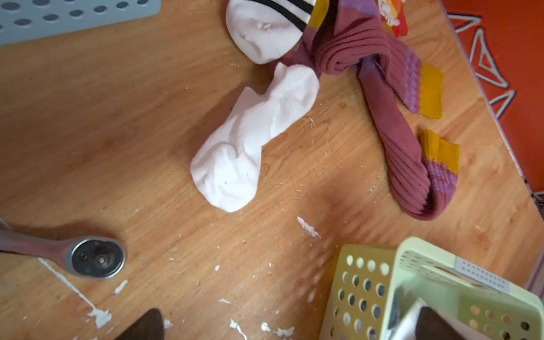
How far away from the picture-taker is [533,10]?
14.65 inches

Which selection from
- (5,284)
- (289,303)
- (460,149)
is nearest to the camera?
(5,284)

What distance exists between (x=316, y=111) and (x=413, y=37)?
0.206m

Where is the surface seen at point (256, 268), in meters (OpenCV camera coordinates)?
(-0.013, 0.082, 0.230)

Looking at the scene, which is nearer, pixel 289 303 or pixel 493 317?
pixel 289 303

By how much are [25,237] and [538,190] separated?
2.452 ft

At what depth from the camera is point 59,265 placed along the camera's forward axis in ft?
0.569

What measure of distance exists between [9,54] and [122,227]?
0.134 metres

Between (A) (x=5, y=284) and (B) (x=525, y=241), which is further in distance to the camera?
(B) (x=525, y=241)

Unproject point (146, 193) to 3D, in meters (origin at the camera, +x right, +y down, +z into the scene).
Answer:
(-0.097, 0.017, 0.208)

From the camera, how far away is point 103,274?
177 millimetres

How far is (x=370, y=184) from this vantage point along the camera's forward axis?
0.955ft

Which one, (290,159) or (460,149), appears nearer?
(290,159)

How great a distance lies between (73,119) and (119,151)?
35 mm

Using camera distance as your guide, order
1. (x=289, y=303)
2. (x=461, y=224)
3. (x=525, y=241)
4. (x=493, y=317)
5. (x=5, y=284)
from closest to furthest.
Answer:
1. (x=5, y=284)
2. (x=289, y=303)
3. (x=493, y=317)
4. (x=461, y=224)
5. (x=525, y=241)

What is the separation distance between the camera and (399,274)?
28.1cm

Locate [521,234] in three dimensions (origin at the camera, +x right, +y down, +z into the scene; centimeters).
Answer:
(39.9, 9.7, 38.5)

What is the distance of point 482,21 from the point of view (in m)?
0.426

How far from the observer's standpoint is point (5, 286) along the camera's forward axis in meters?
0.173

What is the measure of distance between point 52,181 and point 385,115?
0.302m

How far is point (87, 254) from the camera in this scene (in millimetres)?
176

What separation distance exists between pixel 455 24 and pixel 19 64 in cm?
60.5

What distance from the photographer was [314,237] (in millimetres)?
255
